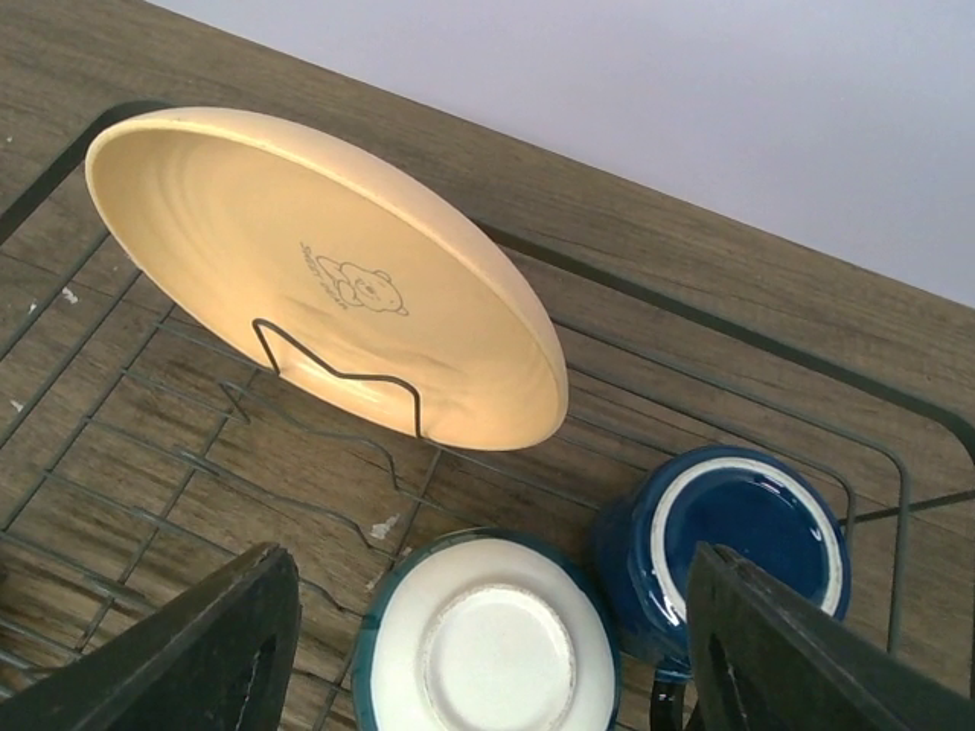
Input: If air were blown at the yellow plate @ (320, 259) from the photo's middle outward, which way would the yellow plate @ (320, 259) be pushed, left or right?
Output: Left
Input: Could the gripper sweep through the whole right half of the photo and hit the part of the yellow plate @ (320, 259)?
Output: No
